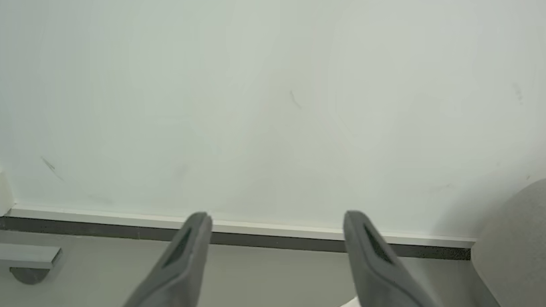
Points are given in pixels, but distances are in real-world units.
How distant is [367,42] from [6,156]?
0.735 metres

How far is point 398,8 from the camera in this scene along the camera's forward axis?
567 mm

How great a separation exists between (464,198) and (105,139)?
0.796 m

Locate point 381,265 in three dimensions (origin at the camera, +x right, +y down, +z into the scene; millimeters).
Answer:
(28, 28, 80)

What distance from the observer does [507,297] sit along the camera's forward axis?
0.558 m

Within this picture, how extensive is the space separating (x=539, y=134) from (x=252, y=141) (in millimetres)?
600

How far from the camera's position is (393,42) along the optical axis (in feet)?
1.937

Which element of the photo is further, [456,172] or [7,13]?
[456,172]

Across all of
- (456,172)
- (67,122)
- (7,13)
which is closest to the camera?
(7,13)

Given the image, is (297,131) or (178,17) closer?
(178,17)

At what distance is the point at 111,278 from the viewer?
25.35 inches

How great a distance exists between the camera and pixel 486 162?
0.709 m

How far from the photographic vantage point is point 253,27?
1.868 feet

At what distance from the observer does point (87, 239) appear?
731 mm

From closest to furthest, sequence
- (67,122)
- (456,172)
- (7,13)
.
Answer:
1. (7,13)
2. (67,122)
3. (456,172)

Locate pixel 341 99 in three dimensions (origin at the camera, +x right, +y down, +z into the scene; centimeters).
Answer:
(12.9, -9.9, 63.1)

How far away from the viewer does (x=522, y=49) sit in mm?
604

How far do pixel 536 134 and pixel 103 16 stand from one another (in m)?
0.856

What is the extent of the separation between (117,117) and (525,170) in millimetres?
873

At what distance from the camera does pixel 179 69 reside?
23.36 inches

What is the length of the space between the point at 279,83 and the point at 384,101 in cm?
20.4

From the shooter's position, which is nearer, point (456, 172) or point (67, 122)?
point (67, 122)

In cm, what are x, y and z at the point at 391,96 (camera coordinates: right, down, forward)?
(22.3, -10.6, 63.4)
